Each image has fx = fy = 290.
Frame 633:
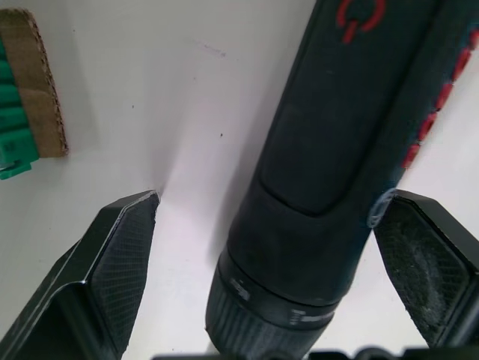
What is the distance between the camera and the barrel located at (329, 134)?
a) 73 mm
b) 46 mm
a
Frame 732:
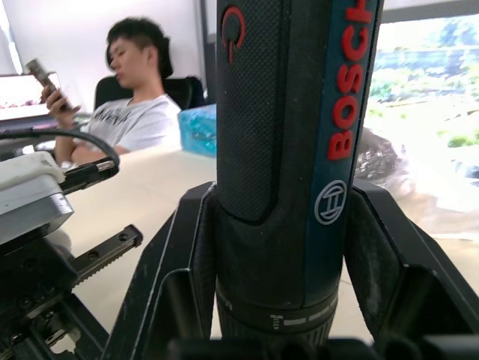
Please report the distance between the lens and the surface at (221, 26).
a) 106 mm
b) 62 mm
b
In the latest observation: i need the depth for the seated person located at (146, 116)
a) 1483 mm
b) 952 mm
b
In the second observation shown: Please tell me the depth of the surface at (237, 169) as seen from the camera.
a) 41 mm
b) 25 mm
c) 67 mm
c
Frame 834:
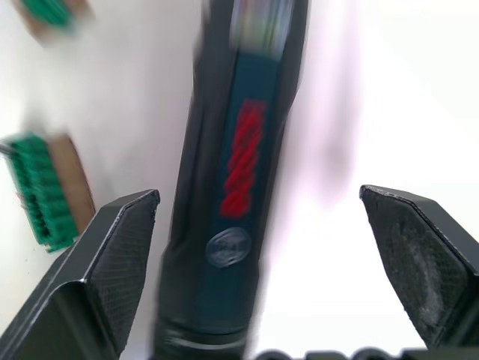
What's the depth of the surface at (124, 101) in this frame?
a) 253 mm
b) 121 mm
b
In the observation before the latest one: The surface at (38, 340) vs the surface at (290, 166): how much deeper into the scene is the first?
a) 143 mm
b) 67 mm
b
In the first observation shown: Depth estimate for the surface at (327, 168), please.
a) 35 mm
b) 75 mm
b
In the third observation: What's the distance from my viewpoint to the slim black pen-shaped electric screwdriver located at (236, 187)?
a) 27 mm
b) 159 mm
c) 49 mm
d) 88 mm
d
